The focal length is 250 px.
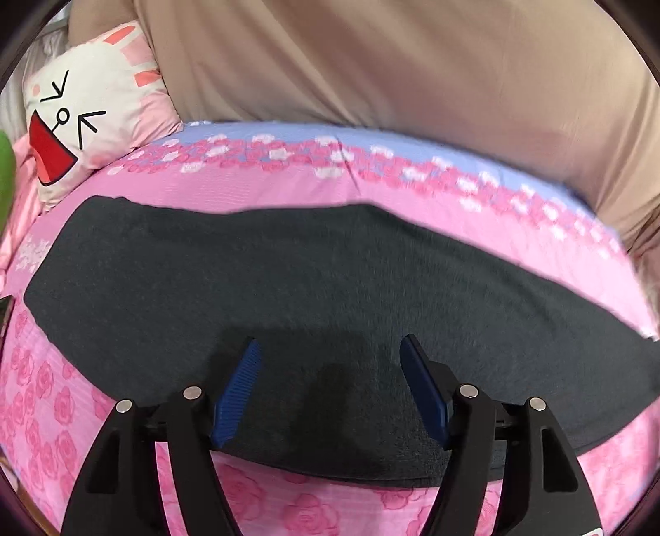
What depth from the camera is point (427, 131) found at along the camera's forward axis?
0.36 metres

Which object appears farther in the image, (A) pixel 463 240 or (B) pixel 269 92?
(B) pixel 269 92

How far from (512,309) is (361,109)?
37.4 centimetres

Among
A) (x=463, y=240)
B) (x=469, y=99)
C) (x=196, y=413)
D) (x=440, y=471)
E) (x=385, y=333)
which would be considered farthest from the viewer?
(x=469, y=99)

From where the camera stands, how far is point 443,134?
0.36m

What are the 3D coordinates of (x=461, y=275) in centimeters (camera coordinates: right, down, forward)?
(10.4, -0.1, 18.5)

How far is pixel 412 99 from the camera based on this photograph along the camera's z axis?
31.0cm

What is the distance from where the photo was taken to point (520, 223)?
270 mm

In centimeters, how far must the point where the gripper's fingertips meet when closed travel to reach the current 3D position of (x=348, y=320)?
2.9

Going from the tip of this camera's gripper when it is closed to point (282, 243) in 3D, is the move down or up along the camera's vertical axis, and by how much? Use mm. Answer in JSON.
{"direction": "up", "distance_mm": 60}

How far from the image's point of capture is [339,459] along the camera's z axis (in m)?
0.10

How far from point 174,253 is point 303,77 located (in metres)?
0.34

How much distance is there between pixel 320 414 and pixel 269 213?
0.16m

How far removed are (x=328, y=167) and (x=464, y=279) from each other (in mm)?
205

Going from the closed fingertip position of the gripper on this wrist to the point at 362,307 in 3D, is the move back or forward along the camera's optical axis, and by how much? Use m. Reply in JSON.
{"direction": "forward", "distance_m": 0.032}

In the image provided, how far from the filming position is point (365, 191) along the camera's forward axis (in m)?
0.26

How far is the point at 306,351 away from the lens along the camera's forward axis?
0.463ft

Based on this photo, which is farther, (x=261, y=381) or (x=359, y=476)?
(x=261, y=381)

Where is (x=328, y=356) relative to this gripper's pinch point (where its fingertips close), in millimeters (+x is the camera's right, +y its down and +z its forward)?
(-1, 11, 10)

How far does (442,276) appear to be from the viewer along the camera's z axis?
183mm

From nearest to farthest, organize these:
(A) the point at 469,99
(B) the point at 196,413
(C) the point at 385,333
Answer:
(B) the point at 196,413 → (C) the point at 385,333 → (A) the point at 469,99

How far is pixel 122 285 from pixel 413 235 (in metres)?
0.24

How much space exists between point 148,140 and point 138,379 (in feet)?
1.56

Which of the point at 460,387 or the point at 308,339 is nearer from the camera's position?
the point at 460,387

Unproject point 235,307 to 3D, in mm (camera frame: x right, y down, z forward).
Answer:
(-61, 20, 154)

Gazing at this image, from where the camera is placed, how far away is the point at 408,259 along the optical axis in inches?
7.50

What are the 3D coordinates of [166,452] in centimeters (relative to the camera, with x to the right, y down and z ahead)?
(-8.9, 9.5, 9.1)
